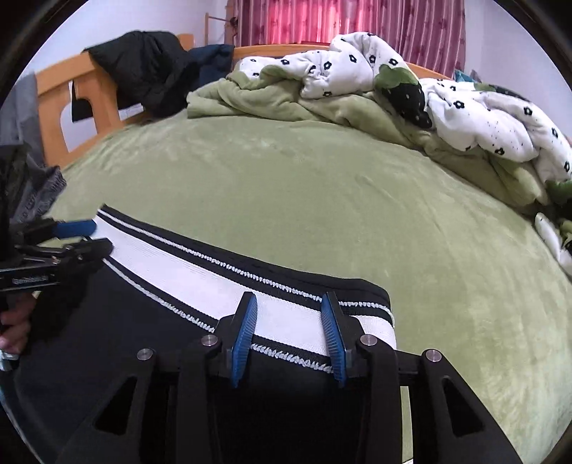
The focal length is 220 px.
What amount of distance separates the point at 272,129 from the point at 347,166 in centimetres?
23.5

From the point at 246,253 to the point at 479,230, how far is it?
0.35 meters

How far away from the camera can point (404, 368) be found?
67 mm

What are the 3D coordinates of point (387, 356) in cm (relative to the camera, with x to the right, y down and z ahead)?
(3.7, 4.3, 7.1)

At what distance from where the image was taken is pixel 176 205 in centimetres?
25.9

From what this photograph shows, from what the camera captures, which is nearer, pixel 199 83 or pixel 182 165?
pixel 182 165

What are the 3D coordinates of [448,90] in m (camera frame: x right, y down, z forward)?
(0.385, -0.374, 0.333)

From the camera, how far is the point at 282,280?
0.13m

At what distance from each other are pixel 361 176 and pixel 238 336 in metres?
0.31

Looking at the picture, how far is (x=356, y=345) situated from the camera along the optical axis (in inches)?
3.08

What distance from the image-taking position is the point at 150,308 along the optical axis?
0.13 meters

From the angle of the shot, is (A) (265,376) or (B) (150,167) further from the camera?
(B) (150,167)

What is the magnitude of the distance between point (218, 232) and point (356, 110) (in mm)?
458

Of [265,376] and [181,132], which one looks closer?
[265,376]

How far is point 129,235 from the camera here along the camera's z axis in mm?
177

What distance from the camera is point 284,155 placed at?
1.192 ft

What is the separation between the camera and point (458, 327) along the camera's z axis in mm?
153

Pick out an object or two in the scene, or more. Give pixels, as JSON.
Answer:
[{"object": "dark jacket", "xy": [150, 71]}]
